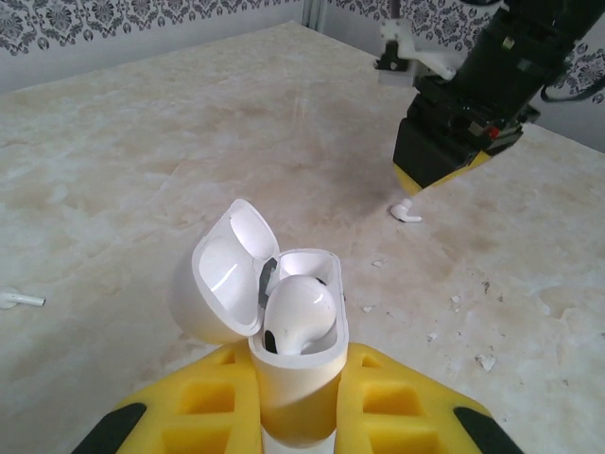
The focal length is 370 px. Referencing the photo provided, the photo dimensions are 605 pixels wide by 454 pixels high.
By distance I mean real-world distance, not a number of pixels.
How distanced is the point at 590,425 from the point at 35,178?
51.2 centimetres

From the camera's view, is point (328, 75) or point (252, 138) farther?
point (328, 75)

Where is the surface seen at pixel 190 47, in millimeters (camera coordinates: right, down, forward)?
(-180, -310, 628)

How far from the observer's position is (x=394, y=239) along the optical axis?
366mm

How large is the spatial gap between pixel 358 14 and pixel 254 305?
0.84m

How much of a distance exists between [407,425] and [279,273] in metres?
0.05

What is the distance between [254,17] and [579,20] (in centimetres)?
62.1

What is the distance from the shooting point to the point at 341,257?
0.34m

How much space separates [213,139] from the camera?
447 mm

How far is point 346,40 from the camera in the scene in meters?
0.81

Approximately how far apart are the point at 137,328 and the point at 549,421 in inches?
11.82

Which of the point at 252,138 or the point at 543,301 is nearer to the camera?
the point at 543,301

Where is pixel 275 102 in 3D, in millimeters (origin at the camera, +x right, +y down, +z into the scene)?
(-29, -181, 529)

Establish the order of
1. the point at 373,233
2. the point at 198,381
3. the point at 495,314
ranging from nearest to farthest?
1. the point at 198,381
2. the point at 495,314
3. the point at 373,233

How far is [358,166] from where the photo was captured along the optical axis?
44.4 cm

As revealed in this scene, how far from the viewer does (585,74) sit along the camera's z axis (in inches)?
22.60

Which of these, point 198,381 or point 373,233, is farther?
point 373,233

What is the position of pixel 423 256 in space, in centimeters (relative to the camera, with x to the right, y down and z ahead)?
(12.2, 2.5, 35.4)

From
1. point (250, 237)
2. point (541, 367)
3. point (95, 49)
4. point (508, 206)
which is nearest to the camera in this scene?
point (250, 237)

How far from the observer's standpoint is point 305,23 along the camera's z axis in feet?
2.69

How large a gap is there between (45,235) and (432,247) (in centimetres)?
35.2

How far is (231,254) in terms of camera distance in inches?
3.41

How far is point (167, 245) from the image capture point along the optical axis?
12.84 inches
